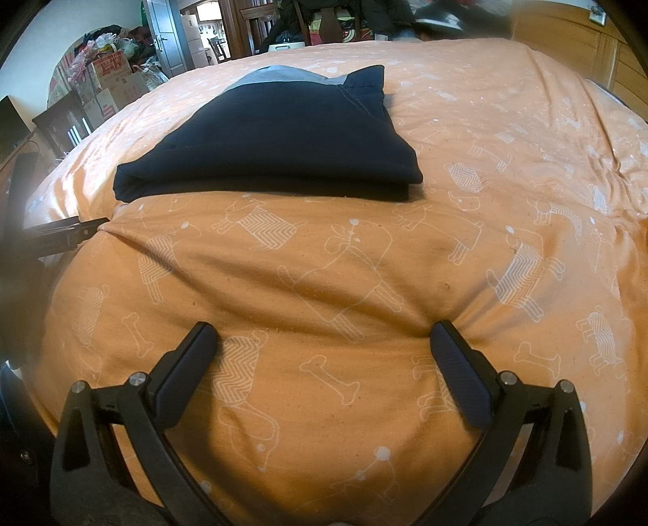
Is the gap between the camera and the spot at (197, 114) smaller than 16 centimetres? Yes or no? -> No
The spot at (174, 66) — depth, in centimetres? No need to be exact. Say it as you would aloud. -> One hundred sixty-one centimetres
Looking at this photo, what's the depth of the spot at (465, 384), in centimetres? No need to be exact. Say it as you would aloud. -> Seven centimetres
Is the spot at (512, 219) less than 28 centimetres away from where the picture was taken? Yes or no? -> Yes
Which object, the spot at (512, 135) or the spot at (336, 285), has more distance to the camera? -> The spot at (512, 135)
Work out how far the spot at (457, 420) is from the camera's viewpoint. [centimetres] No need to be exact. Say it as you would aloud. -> Seven centimetres
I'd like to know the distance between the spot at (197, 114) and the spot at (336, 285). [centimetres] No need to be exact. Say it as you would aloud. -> Twenty-seven centimetres
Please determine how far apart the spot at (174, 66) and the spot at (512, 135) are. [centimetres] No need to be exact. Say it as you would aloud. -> Two hundred eighty-one centimetres
